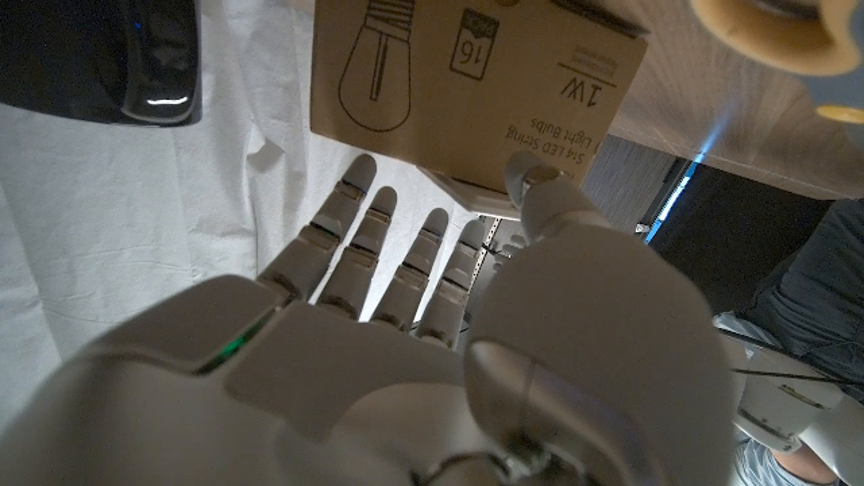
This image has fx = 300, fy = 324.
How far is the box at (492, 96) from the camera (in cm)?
14.8
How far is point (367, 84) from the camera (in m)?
0.141
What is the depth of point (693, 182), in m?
1.542
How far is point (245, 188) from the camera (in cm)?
58.8
